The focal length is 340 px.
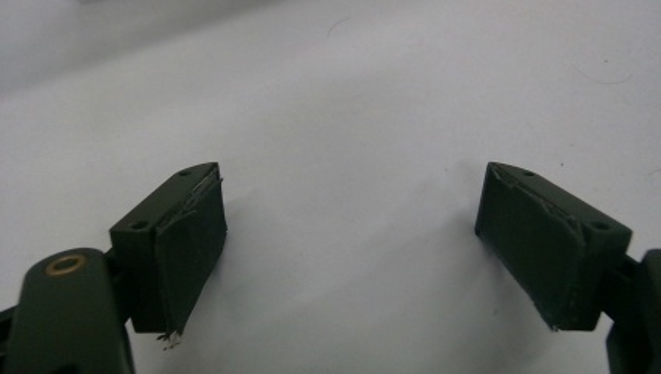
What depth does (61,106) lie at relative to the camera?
0.417ft

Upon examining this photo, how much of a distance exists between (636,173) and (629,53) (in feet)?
0.195

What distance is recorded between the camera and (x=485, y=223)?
9.6cm

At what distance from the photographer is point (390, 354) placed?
0.301 ft

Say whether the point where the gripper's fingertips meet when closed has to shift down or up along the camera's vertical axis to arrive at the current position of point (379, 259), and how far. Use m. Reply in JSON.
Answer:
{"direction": "down", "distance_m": 0.027}

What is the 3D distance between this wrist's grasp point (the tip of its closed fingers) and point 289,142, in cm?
2.6

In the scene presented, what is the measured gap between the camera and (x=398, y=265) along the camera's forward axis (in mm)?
102

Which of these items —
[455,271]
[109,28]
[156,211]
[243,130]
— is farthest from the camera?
[109,28]

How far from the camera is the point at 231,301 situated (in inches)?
3.84

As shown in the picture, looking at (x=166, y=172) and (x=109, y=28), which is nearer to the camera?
(x=166, y=172)

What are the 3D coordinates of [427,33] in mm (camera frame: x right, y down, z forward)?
(42, -66, 144)

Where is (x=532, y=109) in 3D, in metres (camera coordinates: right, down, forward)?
(0.076, -0.029, 0.127)

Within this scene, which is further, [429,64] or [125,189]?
[429,64]

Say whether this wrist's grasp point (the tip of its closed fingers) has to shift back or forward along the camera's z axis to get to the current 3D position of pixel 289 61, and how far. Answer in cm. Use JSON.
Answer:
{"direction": "forward", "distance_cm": 2.9}

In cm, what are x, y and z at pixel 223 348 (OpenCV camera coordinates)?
(-2.9, 4.4, 9.2)

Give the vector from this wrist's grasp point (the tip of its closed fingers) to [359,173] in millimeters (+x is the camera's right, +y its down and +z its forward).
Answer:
(5, 0, 8)

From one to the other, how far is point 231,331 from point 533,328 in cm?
8.5

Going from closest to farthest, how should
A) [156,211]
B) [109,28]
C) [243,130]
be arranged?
[156,211]
[243,130]
[109,28]

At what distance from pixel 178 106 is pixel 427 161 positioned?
9.4cm

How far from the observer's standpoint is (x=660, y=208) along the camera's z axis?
4.35 inches

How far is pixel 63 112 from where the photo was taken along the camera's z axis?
126 millimetres

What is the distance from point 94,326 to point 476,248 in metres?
0.097

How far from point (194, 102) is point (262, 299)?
79 millimetres

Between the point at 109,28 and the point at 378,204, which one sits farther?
the point at 109,28

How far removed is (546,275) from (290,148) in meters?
0.083

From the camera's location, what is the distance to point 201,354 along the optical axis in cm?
9.2

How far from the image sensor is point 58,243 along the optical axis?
0.344 ft
